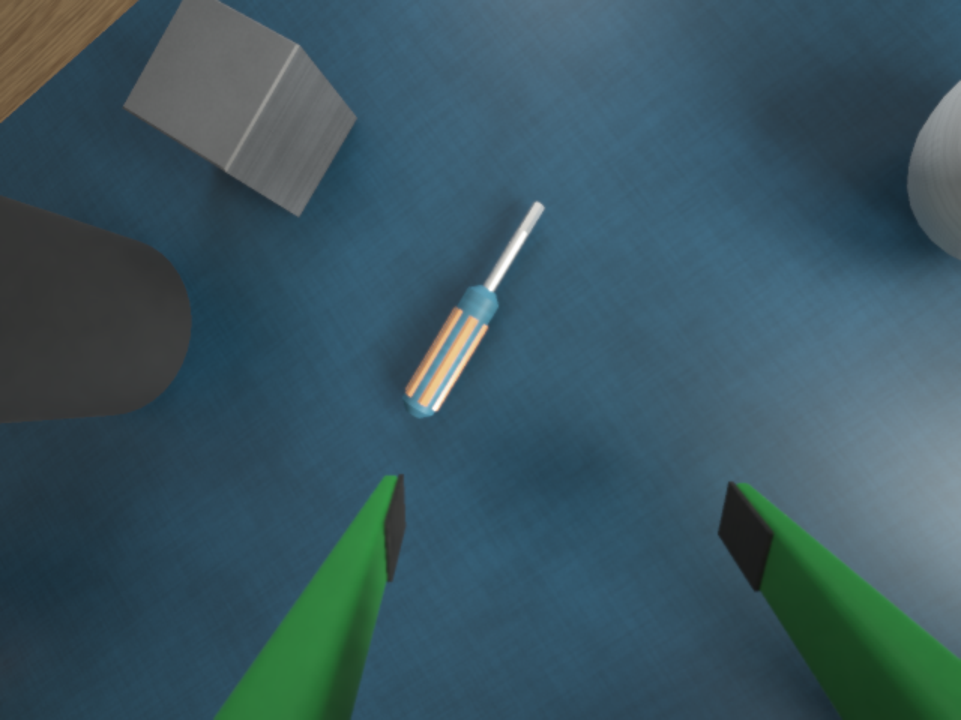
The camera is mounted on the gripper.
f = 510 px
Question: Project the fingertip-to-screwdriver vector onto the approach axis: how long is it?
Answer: about 1.6 in

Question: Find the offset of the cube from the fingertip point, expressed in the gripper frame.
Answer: 3.4 in to the left, 3.8 in up, 1.8 in forward

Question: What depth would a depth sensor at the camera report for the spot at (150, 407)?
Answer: about 7.3 in

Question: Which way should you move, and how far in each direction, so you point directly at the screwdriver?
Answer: 1.0 in to the left, 1.3 in up

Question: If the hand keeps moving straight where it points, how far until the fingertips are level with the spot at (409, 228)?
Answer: about 2.7 in

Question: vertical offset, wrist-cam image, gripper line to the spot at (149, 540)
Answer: 1.8 in down

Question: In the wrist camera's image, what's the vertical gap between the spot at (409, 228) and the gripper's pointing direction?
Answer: 2.3 in up

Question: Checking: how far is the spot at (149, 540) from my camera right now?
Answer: about 7.2 in

